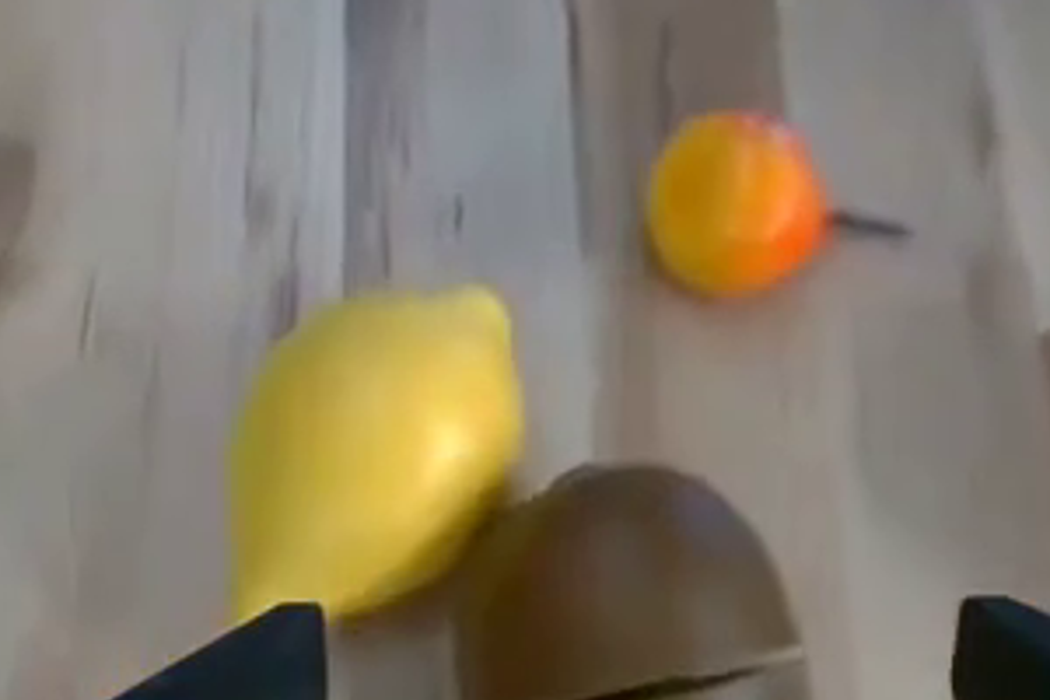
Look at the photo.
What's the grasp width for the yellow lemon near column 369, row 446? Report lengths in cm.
4.3 centimeters

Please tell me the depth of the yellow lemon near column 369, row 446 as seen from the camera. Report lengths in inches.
6.4 inches

